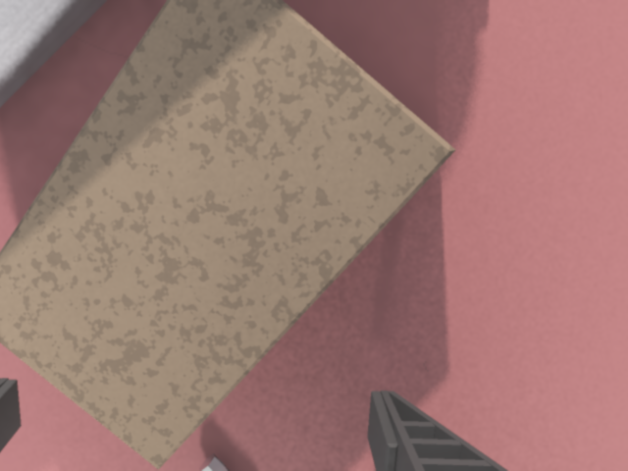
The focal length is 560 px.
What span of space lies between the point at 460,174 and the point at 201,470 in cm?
9.5

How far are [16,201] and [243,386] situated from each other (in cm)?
7.1

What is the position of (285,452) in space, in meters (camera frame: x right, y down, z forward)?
(-0.007, 0.055, 0.141)

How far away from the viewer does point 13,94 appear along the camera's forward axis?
0.407 ft

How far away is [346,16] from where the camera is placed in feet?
0.371

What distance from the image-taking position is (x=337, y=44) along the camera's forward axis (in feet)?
0.376

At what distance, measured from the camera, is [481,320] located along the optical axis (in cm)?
12.7

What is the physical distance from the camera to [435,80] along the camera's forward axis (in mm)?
115

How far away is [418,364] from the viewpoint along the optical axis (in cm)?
13.1

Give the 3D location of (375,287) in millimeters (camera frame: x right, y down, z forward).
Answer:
(14, 12, 127)

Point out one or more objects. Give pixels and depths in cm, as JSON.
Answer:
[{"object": "box", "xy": [200, 216], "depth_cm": 10.1}]

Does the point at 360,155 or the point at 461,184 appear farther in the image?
the point at 461,184

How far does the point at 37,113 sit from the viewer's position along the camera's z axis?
0.409 feet

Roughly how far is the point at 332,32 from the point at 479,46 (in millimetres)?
29

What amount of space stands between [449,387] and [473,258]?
0.031m

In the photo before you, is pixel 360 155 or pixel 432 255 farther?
pixel 432 255

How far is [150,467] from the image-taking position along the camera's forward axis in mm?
146
